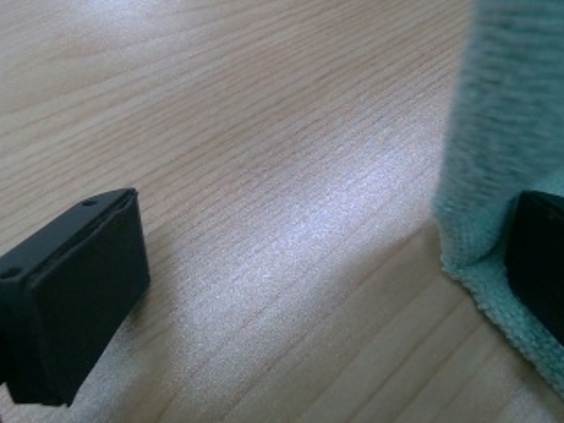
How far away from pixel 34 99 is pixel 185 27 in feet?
0.175

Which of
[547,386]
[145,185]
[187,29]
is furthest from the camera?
[187,29]

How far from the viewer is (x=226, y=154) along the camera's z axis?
11.2 cm

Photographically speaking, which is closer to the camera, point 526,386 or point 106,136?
point 526,386

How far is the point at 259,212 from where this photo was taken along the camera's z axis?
0.342ft

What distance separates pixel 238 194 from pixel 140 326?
41mm

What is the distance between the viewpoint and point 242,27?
0.132 metres

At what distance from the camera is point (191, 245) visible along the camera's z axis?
101mm

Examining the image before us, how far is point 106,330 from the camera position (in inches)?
2.93

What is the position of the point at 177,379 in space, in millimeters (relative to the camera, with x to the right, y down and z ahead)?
(-24, 38, 88)

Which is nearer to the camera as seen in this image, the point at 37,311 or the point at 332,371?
the point at 37,311

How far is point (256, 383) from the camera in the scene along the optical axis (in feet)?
0.286

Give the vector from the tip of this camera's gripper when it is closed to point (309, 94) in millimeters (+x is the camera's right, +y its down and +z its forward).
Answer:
(-7, -39, 9)

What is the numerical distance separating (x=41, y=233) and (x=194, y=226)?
0.129 feet

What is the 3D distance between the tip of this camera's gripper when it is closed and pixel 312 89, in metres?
0.042

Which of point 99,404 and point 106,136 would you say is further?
point 106,136

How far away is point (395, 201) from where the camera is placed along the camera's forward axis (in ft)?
0.343

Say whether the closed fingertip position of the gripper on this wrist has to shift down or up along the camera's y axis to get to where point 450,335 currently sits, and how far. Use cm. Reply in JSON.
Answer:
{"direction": "down", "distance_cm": 2.8}

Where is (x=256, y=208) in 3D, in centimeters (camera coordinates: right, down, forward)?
(-0.7, -0.1, 10.5)

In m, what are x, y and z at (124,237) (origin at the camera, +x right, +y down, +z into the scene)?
(-0.032, 0.005, 0.079)

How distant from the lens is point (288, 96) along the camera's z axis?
120 mm

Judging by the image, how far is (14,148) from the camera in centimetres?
11.4

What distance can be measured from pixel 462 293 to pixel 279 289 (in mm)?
45

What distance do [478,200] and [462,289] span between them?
0.026 meters

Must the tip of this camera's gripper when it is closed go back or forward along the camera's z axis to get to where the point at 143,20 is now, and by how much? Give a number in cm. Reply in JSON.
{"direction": "forward", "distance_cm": 2.3}

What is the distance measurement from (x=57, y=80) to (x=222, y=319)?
0.094 meters

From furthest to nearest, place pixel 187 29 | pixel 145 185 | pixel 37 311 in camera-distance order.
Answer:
1. pixel 187 29
2. pixel 145 185
3. pixel 37 311
